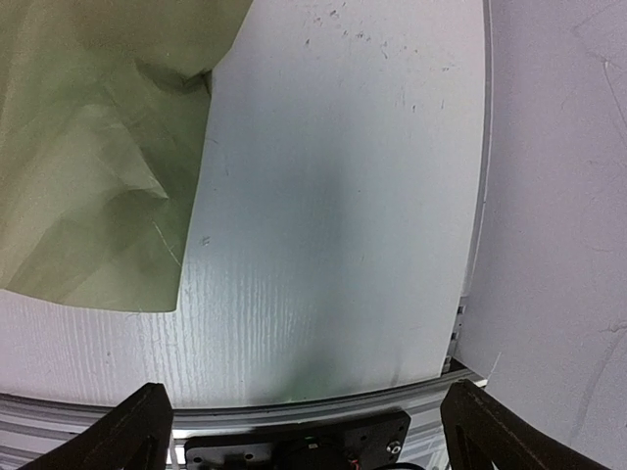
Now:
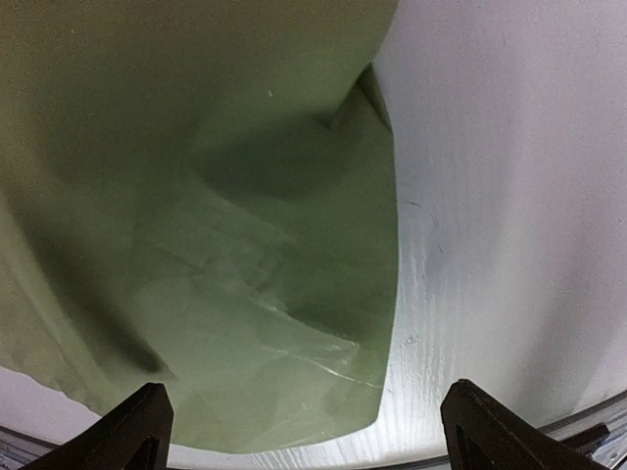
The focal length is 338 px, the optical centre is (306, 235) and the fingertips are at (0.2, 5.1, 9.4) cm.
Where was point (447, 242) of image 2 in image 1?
[231, 170]
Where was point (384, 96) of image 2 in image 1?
[212, 86]
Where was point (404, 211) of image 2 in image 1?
[209, 145]
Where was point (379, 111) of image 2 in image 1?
[208, 89]
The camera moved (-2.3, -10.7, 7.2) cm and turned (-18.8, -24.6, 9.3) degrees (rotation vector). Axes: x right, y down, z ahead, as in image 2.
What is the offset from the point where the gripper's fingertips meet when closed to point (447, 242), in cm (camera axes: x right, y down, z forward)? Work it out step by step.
Match in image 1: (231, 170)
Lens distortion: small
Without the rotation = (231, 170) rotated by (18.8, 24.6, -9.3) degrees = (358, 45)
Disparity in y = 45 − 242 = -197 px
Pixels from centre = 45 − 235 = -190 px
Depth = (focal length × move down − pixels from centre × move ahead) ÷ disparity = (338 × (-10.7) − (-190) × 7.2) ÷ (-197) = (-3616.6 − (-1368)) ÷ (-197) = -2248.6 ÷ (-197) = 11.4 cm
Right of the camera ≈ 5.0 cm
Down from the camera ≈ 0.2 cm
Offset = (right, down, depth) − fingertips = (5.0, 0.2, 11.4) − (0.2, 5.1, 9.4) = (4.8, -4.9, 2.0) cm
Would the fingertips close on that exact spot? no
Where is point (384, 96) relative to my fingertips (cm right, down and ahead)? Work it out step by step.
Match in image 1: (212, 86)
Lens distortion: too large to triangulate
Depth by eye ≈ 9.1 cm
Right of the camera ≈ 2.3 cm
Down from the camera ≈ -4.0 cm
Offset = (right, down, depth) − fingertips = (2.3, -4.0, 9.1) − (0.2, 5.1, 9.4) = (2.1, -9.1, -0.3) cm
Would the fingertips close on that exact spot? no
